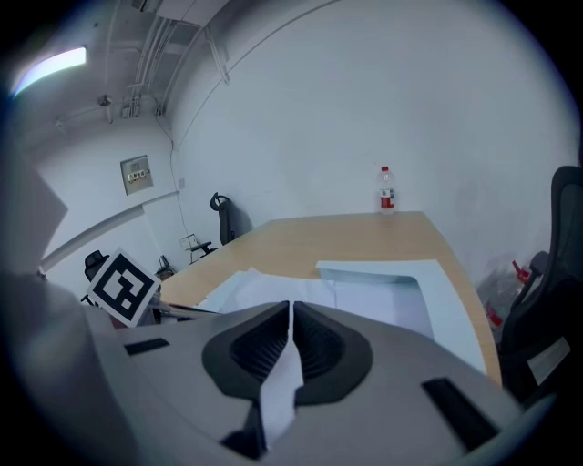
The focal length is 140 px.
distance from camera to the spot at (x=224, y=220)	119.4 cm.
3D distance between the spot at (x=284, y=248) and the spot at (x=258, y=154)	76.0 cm.
depth of the spot at (x=225, y=308)	29.1 cm.
the spot at (x=258, y=154) depth (from camera)	90.2 cm.
